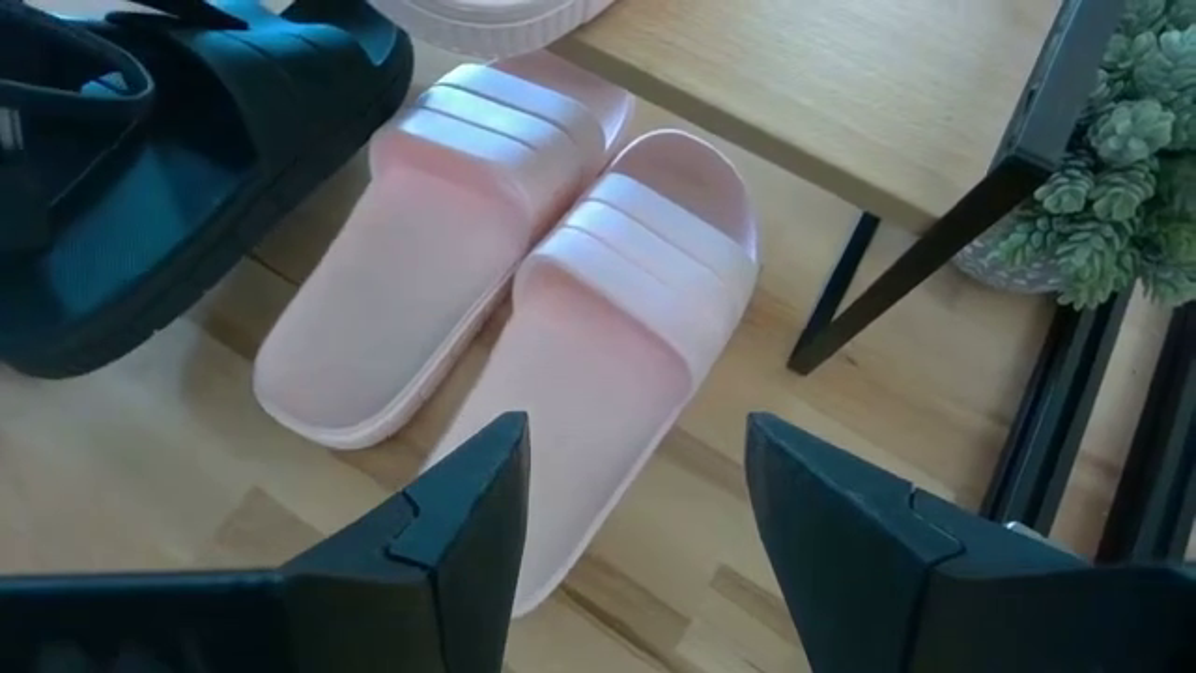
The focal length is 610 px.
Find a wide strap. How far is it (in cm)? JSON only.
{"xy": [669, 272], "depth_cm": 26.5}
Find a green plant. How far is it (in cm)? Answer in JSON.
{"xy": [1103, 225], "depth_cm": 23.9}
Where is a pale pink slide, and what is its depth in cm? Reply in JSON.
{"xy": [488, 28], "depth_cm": 17.0}
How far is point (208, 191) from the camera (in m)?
0.25
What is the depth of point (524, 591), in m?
0.24
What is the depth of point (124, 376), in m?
0.30
